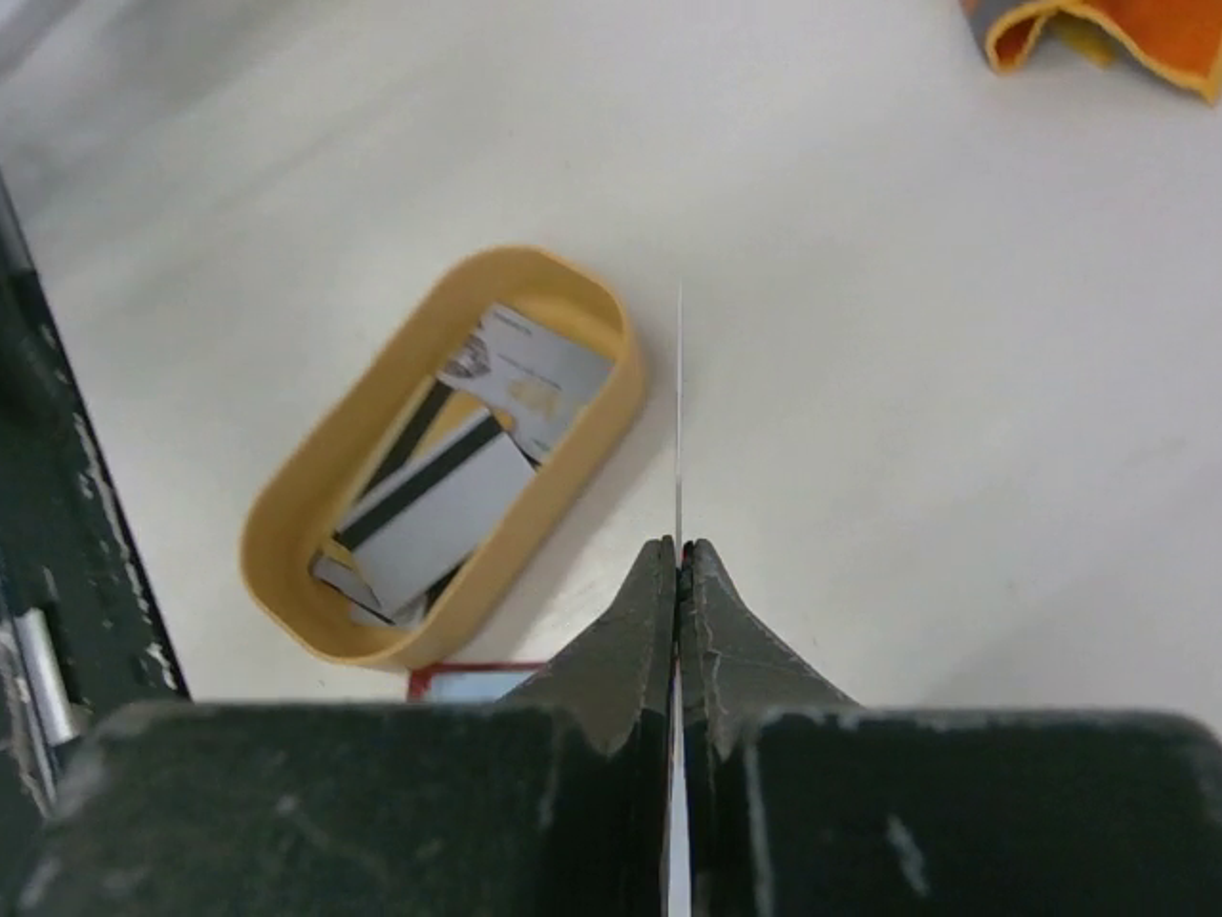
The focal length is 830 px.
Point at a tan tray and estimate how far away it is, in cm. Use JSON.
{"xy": [520, 277], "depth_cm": 38.5}
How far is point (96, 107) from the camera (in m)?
0.520
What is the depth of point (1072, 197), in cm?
37.5
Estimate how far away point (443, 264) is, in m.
0.424
